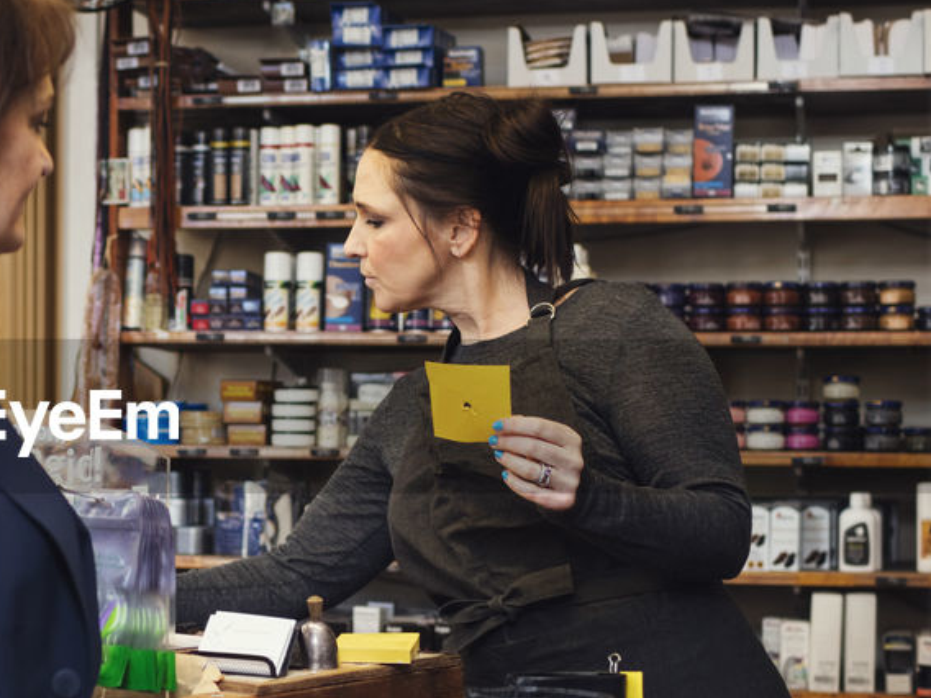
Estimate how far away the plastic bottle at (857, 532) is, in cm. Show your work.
Edge pixels: (860, 492), (859, 572)
True size ≈ 18.9 cm
Size in pixels = sqrt((860 - 859)^2 + (572 - 492)^2) = 80 px
Focal length ≈ 1770 px
Depth = focal length * true size / size in pixels = 1770 * 18.9 / 80 = 418.2 cm
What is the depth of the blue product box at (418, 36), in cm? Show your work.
Edge pixels: (383, 37), (453, 37)
True size ≈ 17.7 cm
Size in pixels = 453 - 383 = 70 px
Depth = focal length * true size / size in pixels = 1770 * 17.7 / 70 = 447.6 cm
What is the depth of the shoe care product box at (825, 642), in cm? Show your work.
Edge pixels: (827, 592), (823, 692)
True size ≈ 23.7 cm
Size in pixels = sqrt((827 - 823)^2 + (692 - 592)^2) = 100 px
Depth = focal length * true size / size in pixels = 1770 * 23.7 / 100 = 419.5 cm
